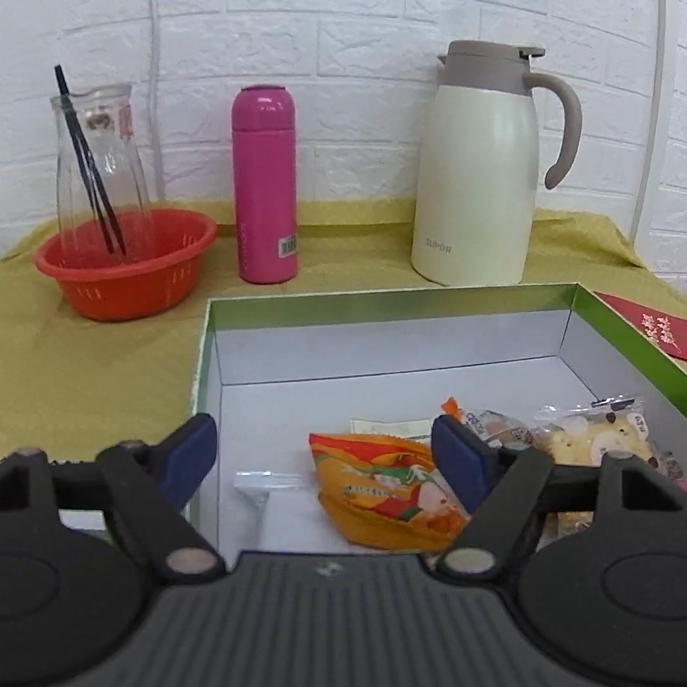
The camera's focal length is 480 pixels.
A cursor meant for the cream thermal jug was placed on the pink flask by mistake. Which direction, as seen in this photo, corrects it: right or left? right
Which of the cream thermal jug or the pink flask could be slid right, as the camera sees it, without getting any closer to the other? the cream thermal jug
